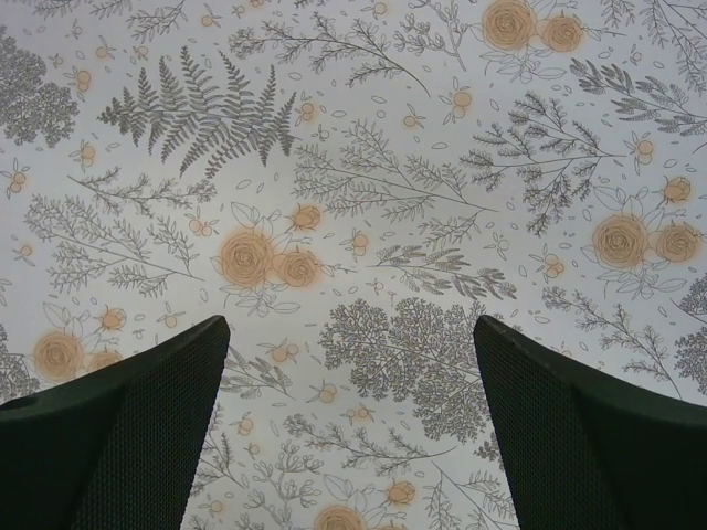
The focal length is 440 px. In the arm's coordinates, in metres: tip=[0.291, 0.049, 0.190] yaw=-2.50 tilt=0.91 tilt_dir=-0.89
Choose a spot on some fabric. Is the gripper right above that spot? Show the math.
Fabric: at (357, 177)
Spot straight below the gripper: (366, 303)
Offset right in the picture: about -0.007 m
Offset up in the picture: about 0.095 m
Picture right, in the arm's axes = (cos(yaw), sin(yaw)) = (cos(-2.50), sin(-2.50)) = (-0.801, -0.598)
Picture up, in the arm's axes = (-sin(yaw), cos(yaw)) = (0.598, -0.801)
Move = offset right * picture right + offset up * picture up = -0.007 * (-0.801, -0.598) + 0.095 * (0.598, -0.801) = (0.062, -0.072) m
Target = tip + move = (0.291, 0.049) + (0.062, -0.072) = (0.353, -0.023) m
Distance to move = sqrt(0.062^2 + (-0.072)^2) = 0.095 m
Lined up (within 0.02 m)? 0.095 >= 0.02, so no
